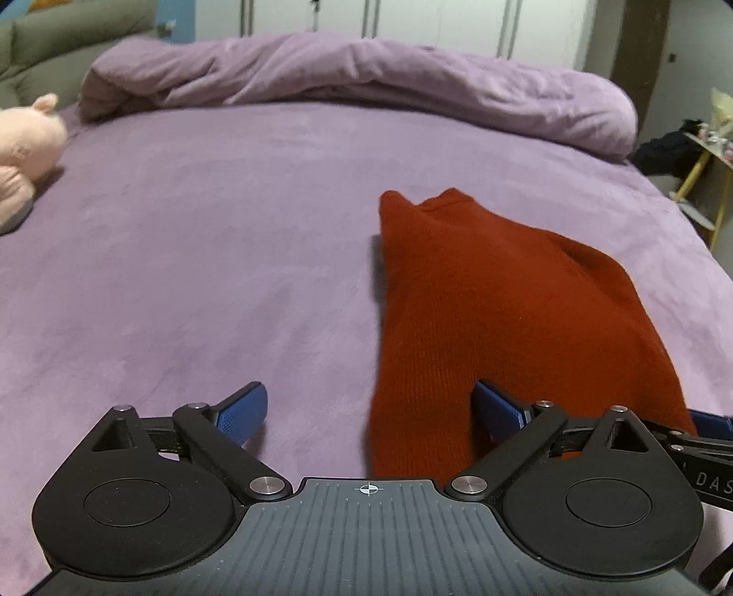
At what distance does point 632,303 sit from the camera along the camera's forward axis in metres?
0.216

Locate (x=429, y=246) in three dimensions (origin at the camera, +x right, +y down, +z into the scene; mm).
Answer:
(39, -36, 209)

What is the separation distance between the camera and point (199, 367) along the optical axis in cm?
19.3

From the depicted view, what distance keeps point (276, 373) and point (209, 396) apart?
4.4 cm

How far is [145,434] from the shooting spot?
0.072 meters

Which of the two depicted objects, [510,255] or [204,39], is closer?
[510,255]

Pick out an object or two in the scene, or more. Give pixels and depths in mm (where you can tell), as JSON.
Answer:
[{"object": "pink plush toy", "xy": [23, 146]}, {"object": "rolled purple duvet", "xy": [366, 77], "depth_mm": 640}]

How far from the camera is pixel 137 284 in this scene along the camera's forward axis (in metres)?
0.240

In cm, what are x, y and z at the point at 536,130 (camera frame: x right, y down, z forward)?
(38.6, -39.4, 64.2)

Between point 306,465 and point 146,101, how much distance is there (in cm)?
101.8

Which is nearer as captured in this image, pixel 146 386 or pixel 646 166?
pixel 146 386

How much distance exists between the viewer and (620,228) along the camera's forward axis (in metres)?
0.376

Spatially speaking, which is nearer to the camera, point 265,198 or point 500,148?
point 265,198

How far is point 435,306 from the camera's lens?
0.578ft

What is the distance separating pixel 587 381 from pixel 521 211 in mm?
270

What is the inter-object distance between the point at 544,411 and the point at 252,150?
49.5cm

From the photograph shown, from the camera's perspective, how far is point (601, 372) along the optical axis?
15.4 centimetres

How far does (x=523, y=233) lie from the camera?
26.5 centimetres
